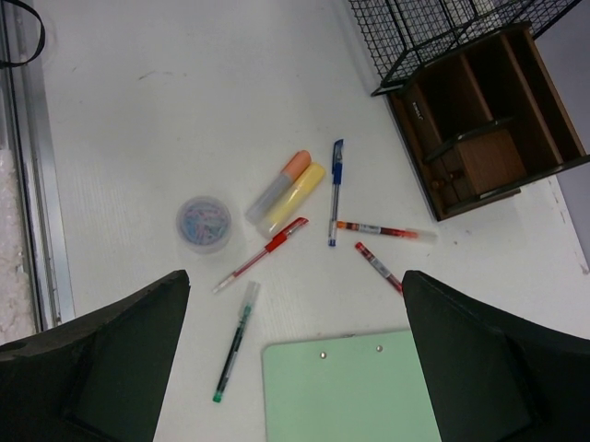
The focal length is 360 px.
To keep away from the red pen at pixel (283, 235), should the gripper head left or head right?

right

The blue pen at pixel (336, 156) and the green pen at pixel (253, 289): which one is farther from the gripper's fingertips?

blue pen

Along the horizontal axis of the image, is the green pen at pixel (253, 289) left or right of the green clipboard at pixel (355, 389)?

left

